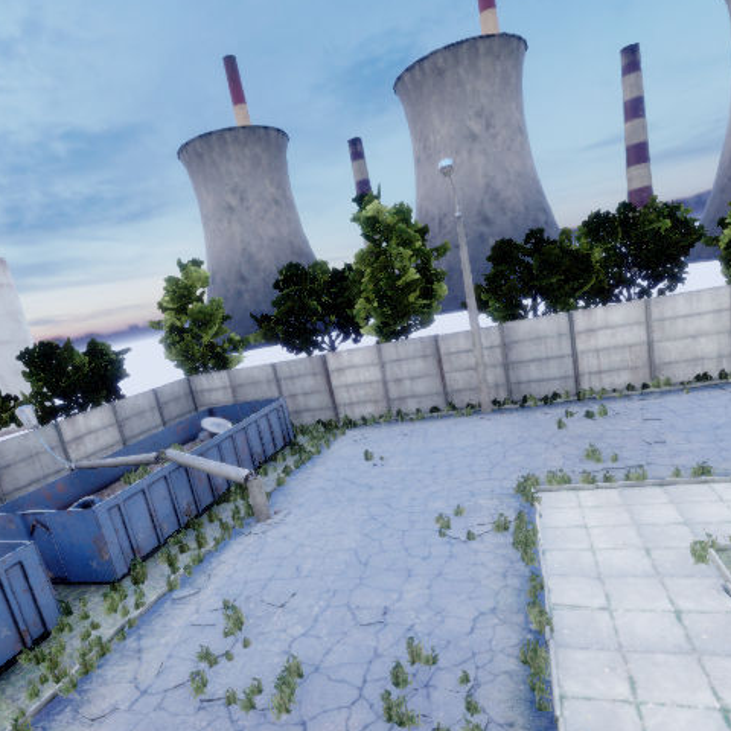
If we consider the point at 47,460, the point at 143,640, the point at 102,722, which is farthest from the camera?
the point at 47,460

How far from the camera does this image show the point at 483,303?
27.1 metres

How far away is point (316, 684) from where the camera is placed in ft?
25.7

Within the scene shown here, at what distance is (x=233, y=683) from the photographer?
8.09 meters

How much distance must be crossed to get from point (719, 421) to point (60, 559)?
67.4 feet

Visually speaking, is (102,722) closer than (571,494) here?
Yes

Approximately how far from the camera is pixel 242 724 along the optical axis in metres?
7.26

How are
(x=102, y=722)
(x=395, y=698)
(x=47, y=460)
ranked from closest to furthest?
(x=395, y=698) < (x=102, y=722) < (x=47, y=460)

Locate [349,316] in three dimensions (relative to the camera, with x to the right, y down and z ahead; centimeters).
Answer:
(-101, -288, 2988)

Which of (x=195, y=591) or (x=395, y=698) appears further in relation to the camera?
(x=195, y=591)

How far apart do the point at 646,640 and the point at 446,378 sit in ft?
53.5

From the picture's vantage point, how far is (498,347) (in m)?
22.5

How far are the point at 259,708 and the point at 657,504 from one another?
993cm

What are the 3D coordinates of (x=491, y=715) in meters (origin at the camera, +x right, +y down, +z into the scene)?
(1.82, 5.08, 6.72)

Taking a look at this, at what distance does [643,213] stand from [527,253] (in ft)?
17.5

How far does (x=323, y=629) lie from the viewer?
921 centimetres

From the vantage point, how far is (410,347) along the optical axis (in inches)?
937

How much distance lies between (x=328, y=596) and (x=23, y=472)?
14.1 meters

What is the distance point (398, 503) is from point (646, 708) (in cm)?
848

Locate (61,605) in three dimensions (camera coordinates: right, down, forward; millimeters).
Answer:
(-7557, 5979, 11361)

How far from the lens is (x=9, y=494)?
1690cm

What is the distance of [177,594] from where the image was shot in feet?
37.1

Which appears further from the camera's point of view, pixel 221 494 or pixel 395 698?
pixel 221 494
